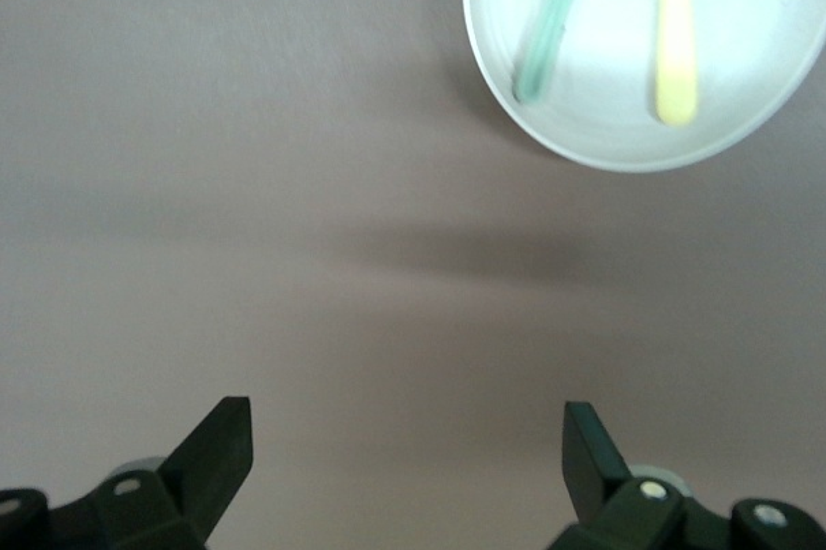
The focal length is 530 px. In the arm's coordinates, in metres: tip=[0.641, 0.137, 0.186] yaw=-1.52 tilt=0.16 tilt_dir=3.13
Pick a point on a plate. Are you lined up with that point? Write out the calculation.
Plate: at (765, 62)
Spot straight below the gripper: (427, 254)
Error right in the picture ≈ 0.199 m
Error up in the picture ≈ 0.116 m
Picture right, in the arm's axes = (cos(yaw), sin(yaw)) = (cos(-1.52), sin(-1.52)) = (0.051, -0.999)
Picture up, in the arm's axes = (-sin(yaw), cos(yaw)) = (0.999, 0.051)
Move = error right × picture right + error up × picture up = 0.199 × (0.051, -0.999) + 0.116 × (0.999, 0.051) = (0.126, -0.193) m
New position = tip + move = (0.641, 0.137) + (0.126, -0.193) = (0.767, -0.056) m
Length of the move = √(0.126² + (-0.193)²) = 0.230 m
Lined up (within 0.02 m)? 0.230 ≥ 0.02, so no
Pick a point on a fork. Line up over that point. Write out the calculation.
Fork: at (672, 8)
Spot straight below the gripper: (427, 254)
Error right in the picture ≈ 0.143 m
Error up in the picture ≈ 0.146 m
Picture right, in the arm's axes = (cos(yaw), sin(yaw)) = (cos(-1.52), sin(-1.52)) = (0.051, -0.999)
Picture up, in the arm's axes = (-sin(yaw), cos(yaw)) = (0.999, 0.051)
Move = error right × picture right + error up × picture up = 0.143 × (0.051, -0.999) + 0.146 × (0.999, 0.051) = (0.153, -0.135) m
New position = tip + move = (0.641, 0.137) + (0.153, -0.135) = (0.794, 0.002) m
Length of the move = √(0.153² + (-0.135)²) = 0.204 m
Already lined up (within 0.02 m)? 0.204 ≥ 0.02, so no
